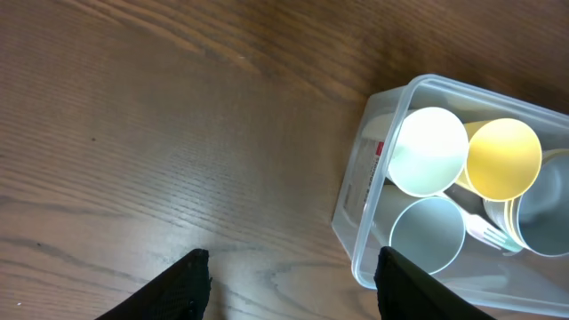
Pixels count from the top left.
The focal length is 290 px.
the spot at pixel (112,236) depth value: 30 cm
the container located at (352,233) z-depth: 27 cm
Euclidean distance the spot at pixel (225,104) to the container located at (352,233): 18 cm
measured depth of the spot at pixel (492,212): 34 cm
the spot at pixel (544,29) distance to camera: 34 cm
